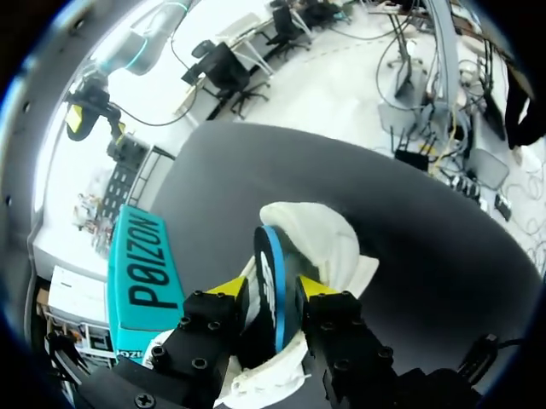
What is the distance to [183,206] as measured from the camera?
1.488 feet

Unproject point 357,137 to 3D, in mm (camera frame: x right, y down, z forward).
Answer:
(566, -491, 1063)

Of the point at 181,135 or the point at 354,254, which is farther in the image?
the point at 181,135

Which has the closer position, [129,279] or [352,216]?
[352,216]

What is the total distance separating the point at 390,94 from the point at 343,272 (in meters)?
0.973

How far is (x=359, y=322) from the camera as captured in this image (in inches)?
2.63

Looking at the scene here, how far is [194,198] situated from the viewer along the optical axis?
1.405 feet

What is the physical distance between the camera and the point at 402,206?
0.159 meters

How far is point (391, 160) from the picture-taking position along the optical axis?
0.597 feet

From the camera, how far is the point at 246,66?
2.421 metres

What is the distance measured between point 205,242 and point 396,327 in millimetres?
342

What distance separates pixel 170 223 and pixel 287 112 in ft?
5.214

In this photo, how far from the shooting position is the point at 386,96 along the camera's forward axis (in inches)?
25.17

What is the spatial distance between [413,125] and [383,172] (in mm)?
798

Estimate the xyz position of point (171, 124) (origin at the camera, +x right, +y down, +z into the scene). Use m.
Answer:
(-1.599, -1.325, 2.249)

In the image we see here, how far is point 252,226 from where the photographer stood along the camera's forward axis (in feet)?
0.902

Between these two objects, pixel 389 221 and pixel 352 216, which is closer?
pixel 389 221
